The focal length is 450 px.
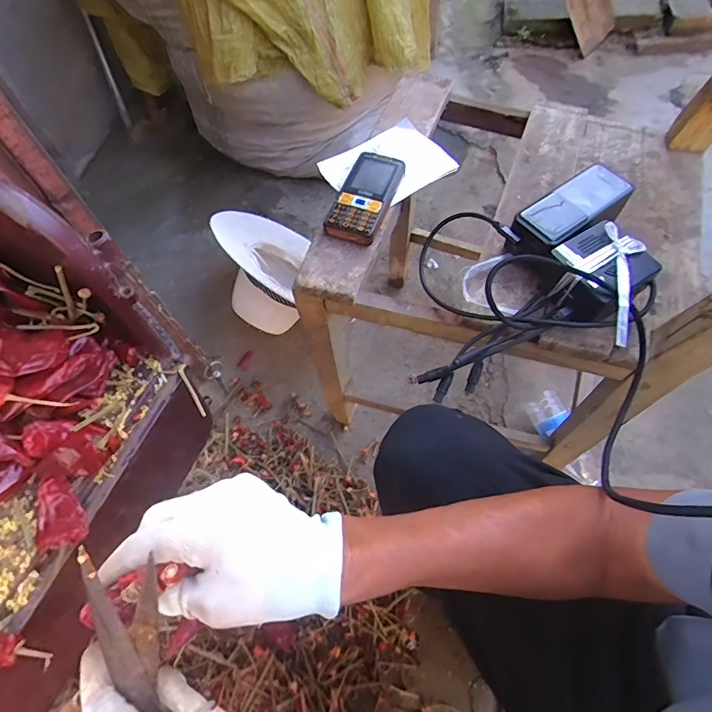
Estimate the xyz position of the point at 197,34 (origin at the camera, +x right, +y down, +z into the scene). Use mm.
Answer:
(-267, -539, 751)

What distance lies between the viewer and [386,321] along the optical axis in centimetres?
49.2

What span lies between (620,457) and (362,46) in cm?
87.9

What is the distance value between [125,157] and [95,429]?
3.429 feet

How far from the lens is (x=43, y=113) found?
3.410 ft

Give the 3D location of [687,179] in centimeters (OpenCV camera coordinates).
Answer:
(36.5, -19.4, 49.2)

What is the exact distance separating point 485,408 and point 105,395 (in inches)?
25.12

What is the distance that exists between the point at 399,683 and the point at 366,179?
27.32 inches

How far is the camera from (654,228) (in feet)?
1.570

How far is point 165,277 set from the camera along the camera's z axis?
102.1cm

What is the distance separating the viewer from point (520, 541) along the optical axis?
0.998 feet

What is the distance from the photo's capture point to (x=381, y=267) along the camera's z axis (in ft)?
3.263

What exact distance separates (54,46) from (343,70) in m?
0.730

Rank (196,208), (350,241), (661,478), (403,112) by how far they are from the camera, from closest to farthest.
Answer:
(350,241)
(403,112)
(661,478)
(196,208)

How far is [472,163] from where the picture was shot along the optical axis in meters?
1.106

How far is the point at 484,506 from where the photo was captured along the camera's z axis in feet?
1.058

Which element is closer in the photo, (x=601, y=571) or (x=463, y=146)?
(x=601, y=571)

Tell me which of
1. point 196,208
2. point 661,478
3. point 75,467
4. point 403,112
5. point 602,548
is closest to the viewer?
point 602,548

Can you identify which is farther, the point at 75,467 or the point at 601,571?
the point at 75,467

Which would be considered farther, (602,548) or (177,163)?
(177,163)

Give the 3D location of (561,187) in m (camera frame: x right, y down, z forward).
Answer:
(0.209, -0.171, 0.454)

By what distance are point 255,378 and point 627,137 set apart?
718mm

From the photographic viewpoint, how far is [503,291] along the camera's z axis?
455 mm
